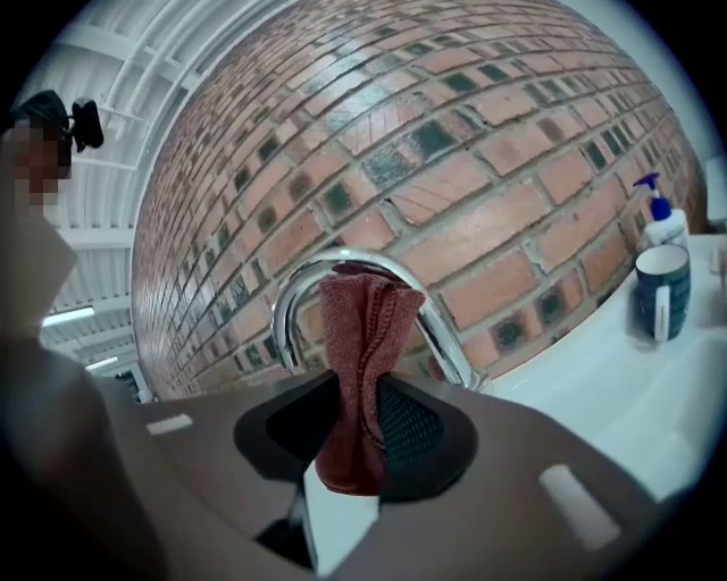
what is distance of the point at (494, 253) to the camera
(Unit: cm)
15.7
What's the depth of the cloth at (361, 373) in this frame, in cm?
9.9
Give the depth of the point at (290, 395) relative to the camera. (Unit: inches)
2.7
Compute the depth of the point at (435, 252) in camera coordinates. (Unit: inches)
7.0
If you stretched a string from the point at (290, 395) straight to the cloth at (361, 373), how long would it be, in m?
0.045
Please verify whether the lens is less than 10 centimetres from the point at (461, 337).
no
